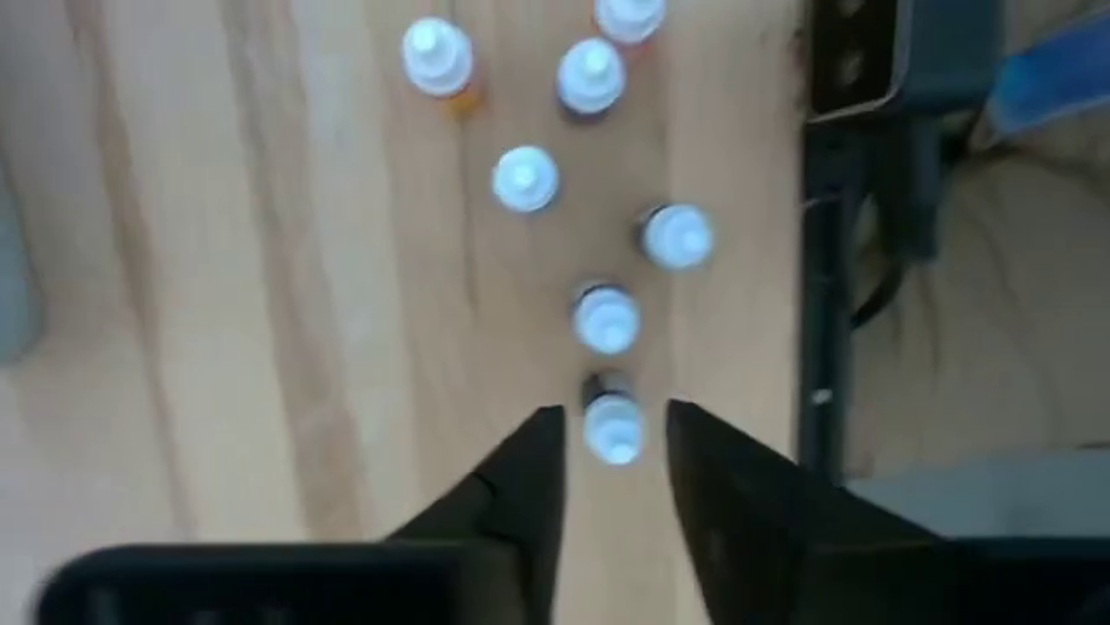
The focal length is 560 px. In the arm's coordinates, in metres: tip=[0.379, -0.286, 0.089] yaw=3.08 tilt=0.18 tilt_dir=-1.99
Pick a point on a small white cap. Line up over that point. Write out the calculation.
Small white cap: pixel (526, 172)
Spot straight below the gripper: (573, 328)
Error right in the image ≈ -0.016 m
Error up in the image ≈ 0.050 m
Image right, in the arm's axes = (cos(yaw), sin(yaw)) = (cos(3.08), sin(3.08)) = (-0.998, 0.062)
Image up, in the arm's axes = (-sin(yaw), cos(yaw)) = (-0.062, -0.998)
Move = error right × image right + error up × image up = -0.016 × (-0.998, 0.062) + 0.050 × (-0.062, -0.998) = (0.013, -0.051) m
Goal = tip + move = (0.379, -0.286) + (0.013, -0.051) = (0.392, -0.337) m
Length of the move = √(0.013² + (-0.051)²) = 0.053 m
Lined up to begin with (within 0.02 m)? 0.053 ≥ 0.02, so no
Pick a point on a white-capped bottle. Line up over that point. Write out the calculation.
White-capped bottle: pixel (437, 49)
Spot straight below the gripper: (573, 328)
Error right in the image ≈ -0.037 m
Error up in the image ≈ 0.080 m
Image right, in the arm's axes = (cos(yaw), sin(yaw)) = (cos(3.08), sin(3.08)) = (-0.998, 0.062)
Image up, in the arm's axes = (-sin(yaw), cos(yaw)) = (-0.062, -0.998)
Move = error right × image right + error up × image up = -0.037 × (-0.998, 0.062) + 0.080 × (-0.062, -0.998) = (0.032, -0.082) m
Goal = tip + move = (0.379, -0.286) + (0.032, -0.082) = (0.411, -0.368) m
Length of the move = √(0.032² + (-0.082)²) = 0.088 m
Lined up to begin with (within 0.02 m)? 0.088 ≥ 0.02, so no
